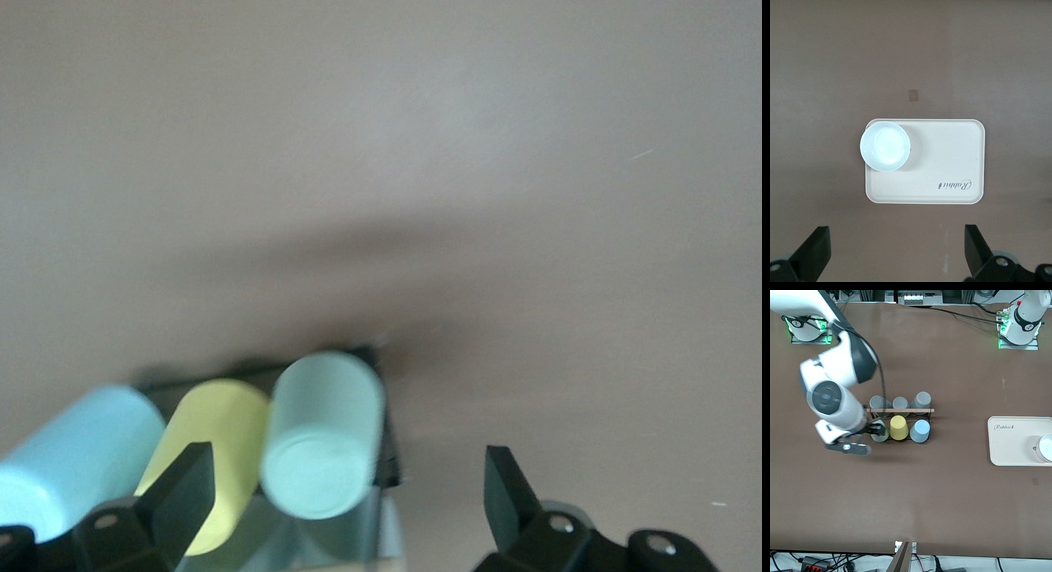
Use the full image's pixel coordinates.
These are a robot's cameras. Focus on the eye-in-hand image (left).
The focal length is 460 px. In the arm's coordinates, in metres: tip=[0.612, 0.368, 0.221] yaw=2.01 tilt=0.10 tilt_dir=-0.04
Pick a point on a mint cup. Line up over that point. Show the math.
Mint cup: pixel (321, 436)
Going straight down, the gripper lands at: (380, 305)
Offset right in the image ≈ -0.026 m
Offset up in the image ≈ -0.034 m
Image right, in the arm's axes = (cos(yaw), sin(yaw)) = (cos(2.01), sin(2.01)) = (-0.425, 0.905)
Image up, in the arm's axes = (-sin(yaw), cos(yaw)) = (-0.905, -0.425)
Move = offset right × image right + offset up × image up = -0.026 × (-0.425, 0.905) + (-0.034) × (-0.905, -0.425) = (0.042, -0.009) m
Target = tip + move = (0.612, 0.368) + (0.042, -0.009) = (0.654, 0.359) m
Length of the move = √(0.042² + (-0.009)²) = 0.043 m
Lined up already (within 0.02 m)? 0.043 ≥ 0.02, so no
